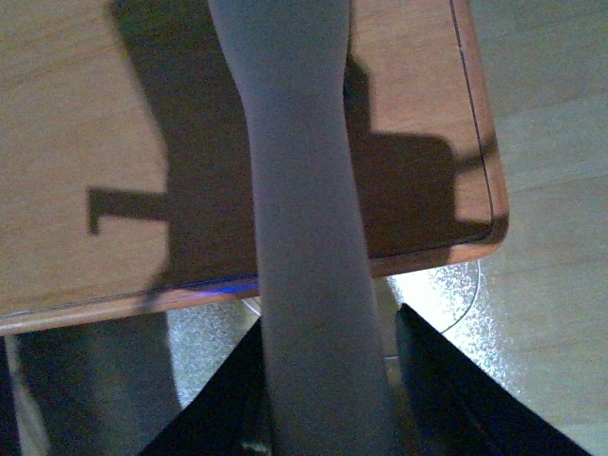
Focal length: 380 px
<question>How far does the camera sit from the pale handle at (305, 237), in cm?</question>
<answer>I'd estimate 7.9 cm.</answer>
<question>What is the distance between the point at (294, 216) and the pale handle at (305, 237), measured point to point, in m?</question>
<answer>I get 0.005 m.</answer>
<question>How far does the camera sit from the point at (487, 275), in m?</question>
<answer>Around 0.616 m.</answer>
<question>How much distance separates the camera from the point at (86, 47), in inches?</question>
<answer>Close to 6.3 in.</answer>
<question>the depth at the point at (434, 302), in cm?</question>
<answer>62.9 cm from the camera.</answer>
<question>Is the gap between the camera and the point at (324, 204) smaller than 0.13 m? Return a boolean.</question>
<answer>True</answer>
